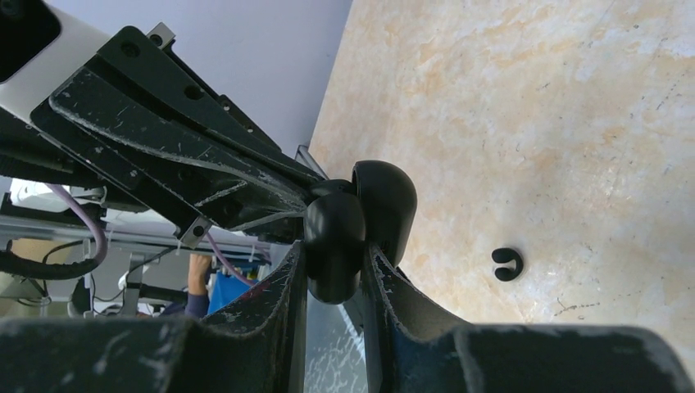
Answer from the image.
quick q: the surface at (244, 20) farther from cam than the surface at (619, 309)?
Yes

Please determine how far apart the surface at (285, 33) and the surface at (670, 247) are. No need to be exact.
Approximately 28 in

Is the separation between the surface at (211, 24) and the camera under 50 in?
Yes

Can you tell how much farther the camera is from the surface at (276, 28) than from the surface at (670, 247)? No need to be exact.
Approximately 20 in

